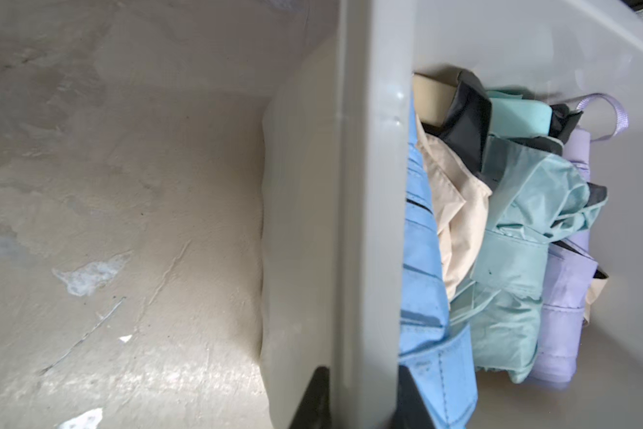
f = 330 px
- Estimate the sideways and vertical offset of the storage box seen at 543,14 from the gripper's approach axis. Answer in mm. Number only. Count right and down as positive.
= (+71, -90)
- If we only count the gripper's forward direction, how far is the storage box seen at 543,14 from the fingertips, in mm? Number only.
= 84
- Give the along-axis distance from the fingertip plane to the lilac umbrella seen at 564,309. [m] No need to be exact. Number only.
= 0.11
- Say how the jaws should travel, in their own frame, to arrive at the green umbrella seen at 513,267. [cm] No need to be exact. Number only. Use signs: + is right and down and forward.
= (+9, +3, +9)
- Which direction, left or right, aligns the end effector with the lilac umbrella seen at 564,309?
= right
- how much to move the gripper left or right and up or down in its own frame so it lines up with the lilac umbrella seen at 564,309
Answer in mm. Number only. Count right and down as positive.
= (+139, +78)
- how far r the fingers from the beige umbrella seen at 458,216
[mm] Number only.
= 104
